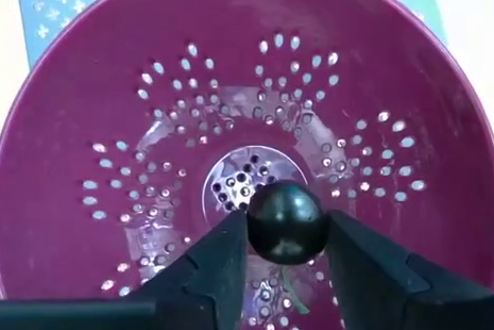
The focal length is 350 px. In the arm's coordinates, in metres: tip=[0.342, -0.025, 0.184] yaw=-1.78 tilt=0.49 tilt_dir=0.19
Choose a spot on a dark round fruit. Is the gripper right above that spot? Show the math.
Dark round fruit: at (285, 219)
Where the gripper would land: (294, 229)
Gap right in the picture ~ -0.001 m
Gap up in the picture ~ 0.003 m
Picture right, in the arm's axes = (cos(yaw), sin(yaw)) = (cos(-1.78), sin(-1.78)) = (-0.208, -0.978)
Picture up, in the arm's axes = (-sin(yaw), cos(yaw)) = (0.978, -0.208)
Move = gap right * picture right + gap up * picture up = -0.001 * (-0.208, -0.978) + 0.003 * (0.978, -0.208) = (0.003, 0.000) m
New position = tip + move = (0.342, -0.025) + (0.003, 0.000) = (0.345, -0.025) m
Length of the move = sqrt(0.003**2 + 0.000**2) = 0.003 m
Lined up (within 0.02 m)? 0.003 < 0.02, so yes
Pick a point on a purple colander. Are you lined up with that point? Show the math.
Purple colander: at (240, 118)
Where the gripper would land: (294, 229)
Gap right in the picture ~ -0.027 m
Gap up in the picture ~ 0.044 m
Picture right, in the arm's axes = (cos(yaw), sin(yaw)) = (cos(-1.78), sin(-1.78)) = (-0.208, -0.978)
Picture up, in the arm's axes = (-sin(yaw), cos(yaw)) = (0.978, -0.208)
Move = gap right * picture right + gap up * picture up = -0.027 * (-0.208, -0.978) + 0.044 * (0.978, -0.208) = (0.049, 0.017) m
New position = tip + move = (0.342, -0.025) + (0.049, 0.017) = (0.391, -0.008) m
Length of the move = sqrt(0.049**2 + 0.017**2) = 0.052 m
Lined up (within 0.02 m)? 0.052 >= 0.02, so no
